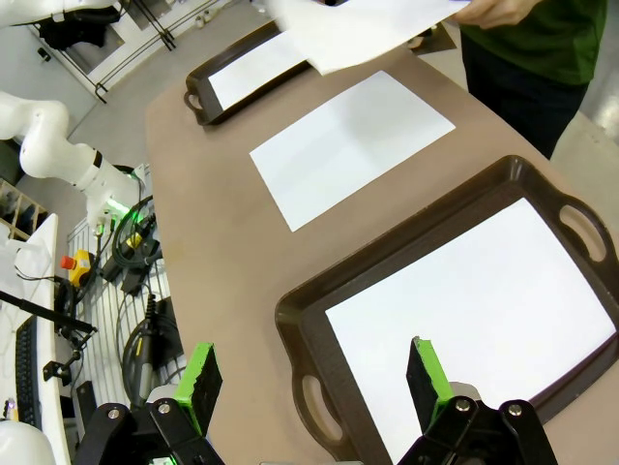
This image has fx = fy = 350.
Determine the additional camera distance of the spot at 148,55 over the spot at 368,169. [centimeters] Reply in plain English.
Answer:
The extra depth of the spot at 148,55 over the spot at 368,169 is 330 centimetres.
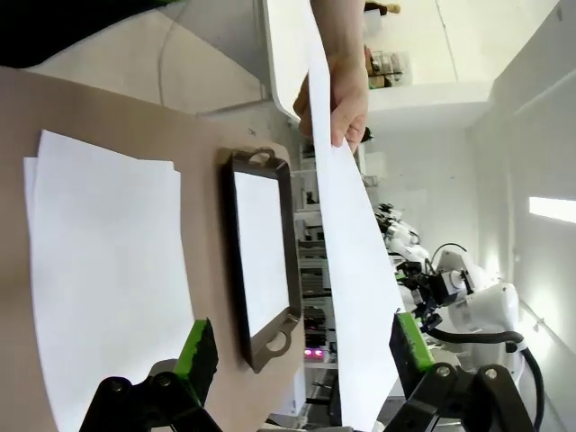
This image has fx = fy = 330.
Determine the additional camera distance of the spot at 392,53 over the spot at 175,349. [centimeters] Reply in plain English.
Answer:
The extra depth of the spot at 392,53 over the spot at 175,349 is 301 centimetres.
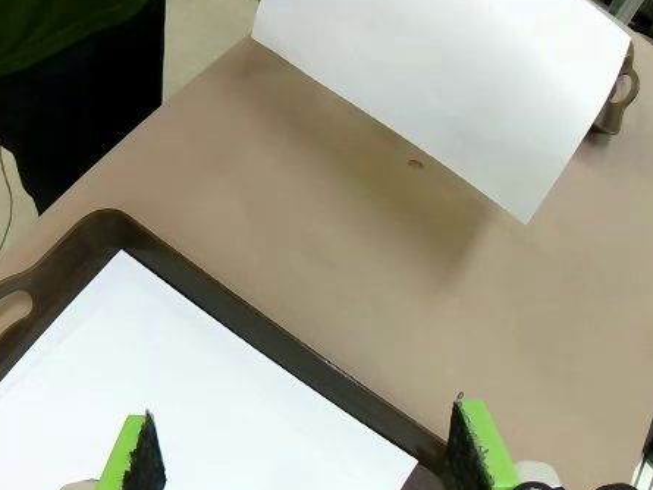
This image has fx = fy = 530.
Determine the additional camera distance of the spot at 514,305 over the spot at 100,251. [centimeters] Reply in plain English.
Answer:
The extra depth of the spot at 514,305 over the spot at 100,251 is 7 centimetres.
